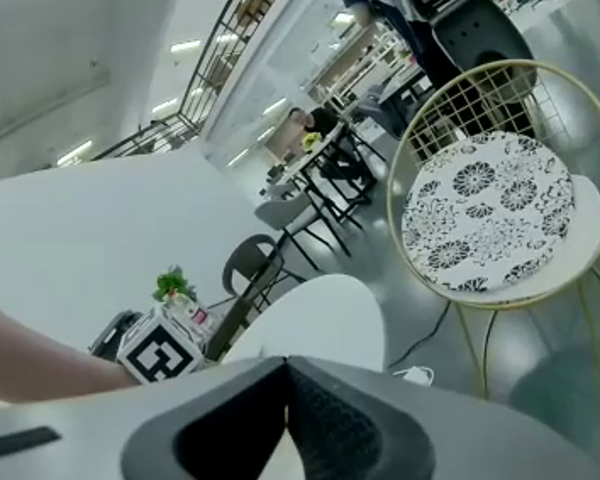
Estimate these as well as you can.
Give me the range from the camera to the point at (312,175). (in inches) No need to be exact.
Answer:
130 inches.
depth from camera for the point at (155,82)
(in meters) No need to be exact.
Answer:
4.94 meters.
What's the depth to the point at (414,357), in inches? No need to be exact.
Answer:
40 inches.
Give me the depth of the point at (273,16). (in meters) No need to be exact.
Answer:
3.41 meters.
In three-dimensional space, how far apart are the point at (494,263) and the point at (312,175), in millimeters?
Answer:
3010 millimeters.
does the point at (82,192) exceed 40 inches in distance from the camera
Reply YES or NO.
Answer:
YES.
